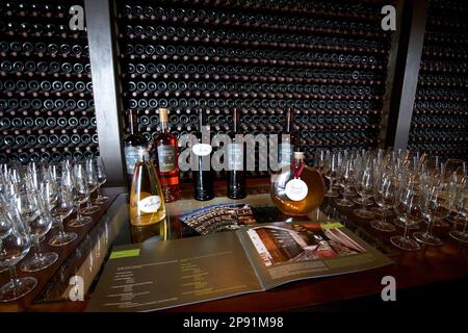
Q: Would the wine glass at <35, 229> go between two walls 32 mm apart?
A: no
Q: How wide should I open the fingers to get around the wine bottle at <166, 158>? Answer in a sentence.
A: The wine bottle at <166, 158> has a width of 72 mm.
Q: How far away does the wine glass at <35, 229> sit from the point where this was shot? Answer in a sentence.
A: Along the camera's viewing axis, the wine glass at <35, 229> is 693 mm out.
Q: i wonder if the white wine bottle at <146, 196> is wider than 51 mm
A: yes
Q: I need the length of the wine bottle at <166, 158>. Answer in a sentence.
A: The maximum extent of the wine bottle at <166, 158> is roughly 292 mm.
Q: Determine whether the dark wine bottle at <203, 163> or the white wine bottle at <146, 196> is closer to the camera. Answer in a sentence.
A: Of the two, the dark wine bottle at <203, 163> and the white wine bottle at <146, 196>, the one nearest the camera is the white wine bottle.
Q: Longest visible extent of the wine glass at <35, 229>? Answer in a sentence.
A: Lengthwise, the wine glass at <35, 229> comes in at around 179 mm.
